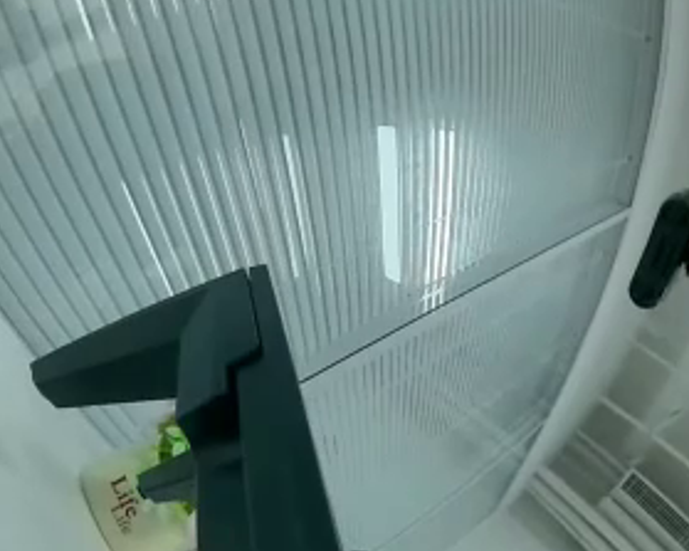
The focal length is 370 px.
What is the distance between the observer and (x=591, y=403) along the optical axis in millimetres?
2305

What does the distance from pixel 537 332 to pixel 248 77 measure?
1115mm

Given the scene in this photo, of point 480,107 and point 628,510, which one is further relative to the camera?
point 628,510

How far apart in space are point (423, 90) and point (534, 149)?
36.0cm

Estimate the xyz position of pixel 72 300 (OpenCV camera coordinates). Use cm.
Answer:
(-30.3, 0.9, 36.3)

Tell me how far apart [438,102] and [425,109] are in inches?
1.14

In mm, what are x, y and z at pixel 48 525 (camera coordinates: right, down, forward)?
(-209, 160, 169)

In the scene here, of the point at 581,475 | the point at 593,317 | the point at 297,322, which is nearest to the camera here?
the point at 297,322

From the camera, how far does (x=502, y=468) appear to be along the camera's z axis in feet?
5.724

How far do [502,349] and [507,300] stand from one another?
0.188 meters

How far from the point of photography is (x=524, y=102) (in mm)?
718

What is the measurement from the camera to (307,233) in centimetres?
53.6

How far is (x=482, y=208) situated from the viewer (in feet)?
2.487

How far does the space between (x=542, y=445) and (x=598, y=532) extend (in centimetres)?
84.2

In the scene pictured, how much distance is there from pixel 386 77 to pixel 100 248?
419 mm

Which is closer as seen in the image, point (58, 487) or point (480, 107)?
point (58, 487)

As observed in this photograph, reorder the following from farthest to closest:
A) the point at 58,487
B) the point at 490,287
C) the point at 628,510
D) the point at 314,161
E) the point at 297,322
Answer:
the point at 628,510, the point at 490,287, the point at 297,322, the point at 314,161, the point at 58,487

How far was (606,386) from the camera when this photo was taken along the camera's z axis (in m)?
2.356

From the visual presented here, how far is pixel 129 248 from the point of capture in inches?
15.39

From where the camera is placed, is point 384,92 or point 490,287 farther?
point 490,287

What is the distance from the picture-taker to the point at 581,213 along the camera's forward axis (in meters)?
1.049

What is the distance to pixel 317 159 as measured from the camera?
1.650 feet

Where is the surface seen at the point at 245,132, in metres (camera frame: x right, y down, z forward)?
(-0.107, -0.168, 0.432)
